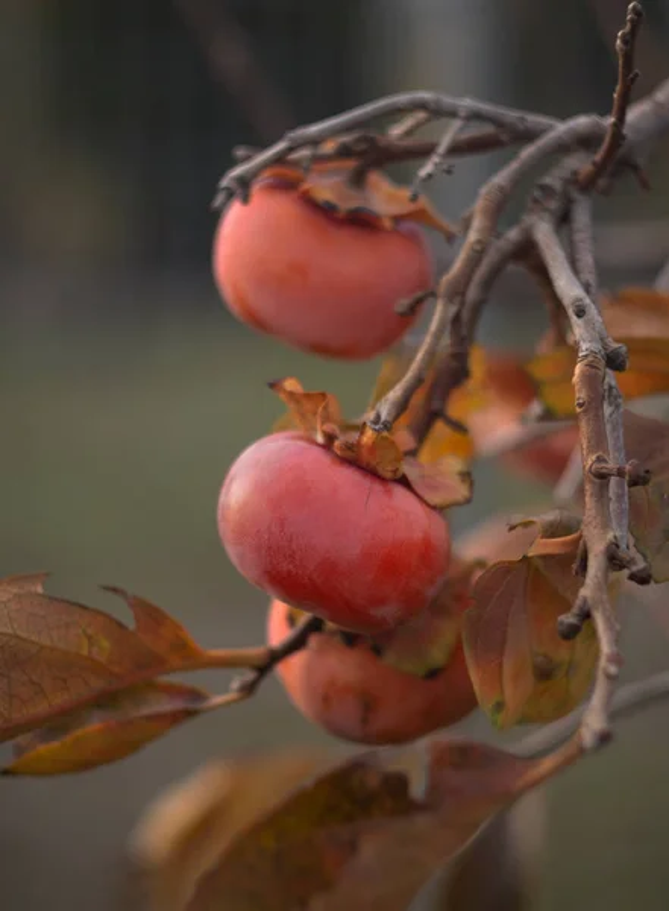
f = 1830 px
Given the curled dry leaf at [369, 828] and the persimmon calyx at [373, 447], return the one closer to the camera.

the persimmon calyx

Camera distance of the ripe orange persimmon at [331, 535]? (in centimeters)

approx. 52.1 centimetres

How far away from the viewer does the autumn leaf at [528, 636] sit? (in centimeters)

approx. 54.5 centimetres

